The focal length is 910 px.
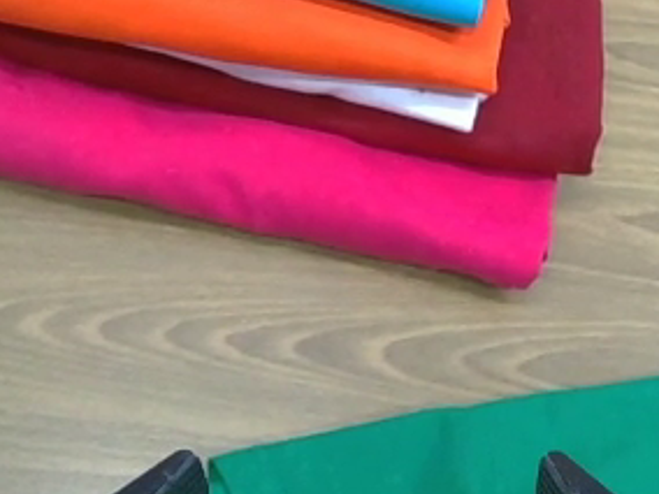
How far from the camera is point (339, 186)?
36.4 centimetres

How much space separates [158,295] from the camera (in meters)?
0.373

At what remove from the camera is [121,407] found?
13.83 inches

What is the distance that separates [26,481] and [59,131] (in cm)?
13.5

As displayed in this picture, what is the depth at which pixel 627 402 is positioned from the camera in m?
0.361

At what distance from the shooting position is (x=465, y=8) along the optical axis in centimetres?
32.7

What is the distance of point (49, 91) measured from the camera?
0.376m

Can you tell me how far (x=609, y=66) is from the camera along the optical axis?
442 mm

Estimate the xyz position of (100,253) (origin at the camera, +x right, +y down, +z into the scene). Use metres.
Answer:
(-0.092, 0.004, 0.379)

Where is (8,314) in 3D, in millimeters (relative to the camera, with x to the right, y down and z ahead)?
(-125, 27, 365)

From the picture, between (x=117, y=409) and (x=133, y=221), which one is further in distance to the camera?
(x=133, y=221)

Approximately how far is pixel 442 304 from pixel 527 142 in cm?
7.5

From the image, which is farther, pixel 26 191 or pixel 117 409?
pixel 26 191

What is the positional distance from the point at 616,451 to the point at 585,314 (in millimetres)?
62

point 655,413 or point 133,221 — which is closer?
point 655,413

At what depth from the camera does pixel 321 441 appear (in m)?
0.346

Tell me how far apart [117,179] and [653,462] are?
0.790 ft

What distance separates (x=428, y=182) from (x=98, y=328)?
143 mm

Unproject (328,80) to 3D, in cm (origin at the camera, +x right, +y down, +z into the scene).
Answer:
(0.0, -6.3, 35.9)

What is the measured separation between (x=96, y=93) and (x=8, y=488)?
157 mm

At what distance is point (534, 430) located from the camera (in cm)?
35.2
